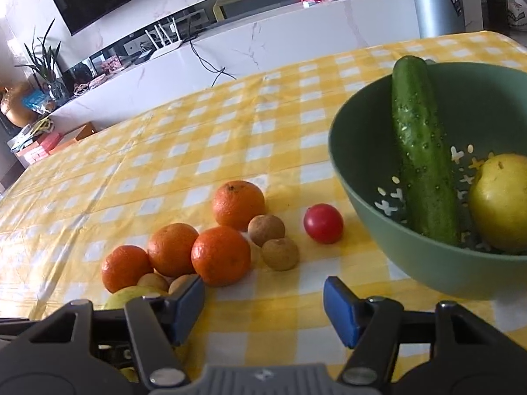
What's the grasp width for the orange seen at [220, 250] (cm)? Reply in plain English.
Close to 4.2cm.

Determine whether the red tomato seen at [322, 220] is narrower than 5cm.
yes

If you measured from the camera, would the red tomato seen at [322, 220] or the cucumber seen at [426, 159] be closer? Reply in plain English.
The cucumber is closest.

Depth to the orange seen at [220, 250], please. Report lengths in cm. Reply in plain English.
The depth is 22.6cm.

